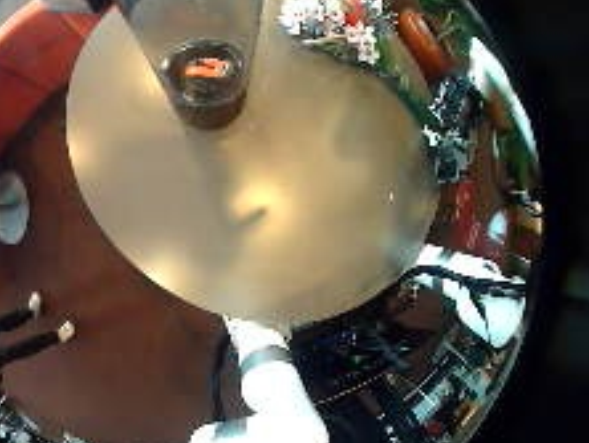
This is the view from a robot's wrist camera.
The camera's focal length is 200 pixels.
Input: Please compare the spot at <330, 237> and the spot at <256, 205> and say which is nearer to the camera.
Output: I'd say the spot at <256, 205>.
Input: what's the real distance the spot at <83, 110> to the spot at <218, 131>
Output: About 0.267 meters apart.
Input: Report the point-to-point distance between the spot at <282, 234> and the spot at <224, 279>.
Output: ~0.125 meters
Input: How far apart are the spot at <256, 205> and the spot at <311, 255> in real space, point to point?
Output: Approximately 0.135 meters.
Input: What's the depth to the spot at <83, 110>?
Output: 0.182 meters.
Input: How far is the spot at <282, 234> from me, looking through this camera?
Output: Depth: 0.347 meters.
